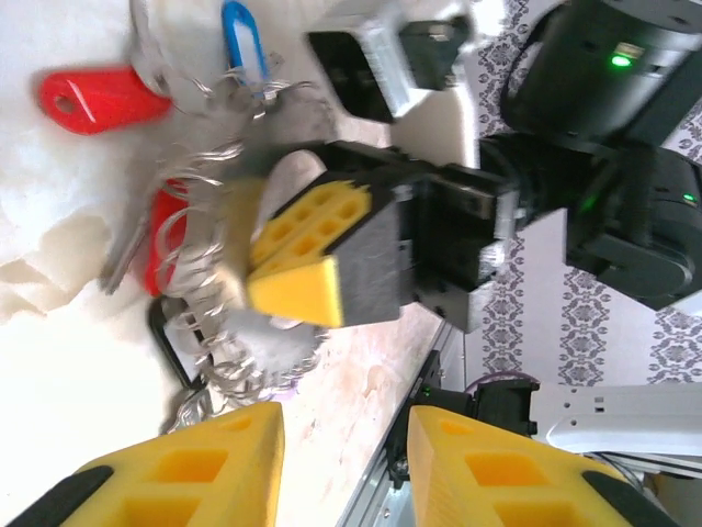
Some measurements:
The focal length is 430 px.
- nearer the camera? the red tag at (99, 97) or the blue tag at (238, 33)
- the red tag
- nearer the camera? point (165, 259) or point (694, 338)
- point (165, 259)
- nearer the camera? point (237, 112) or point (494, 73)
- point (237, 112)
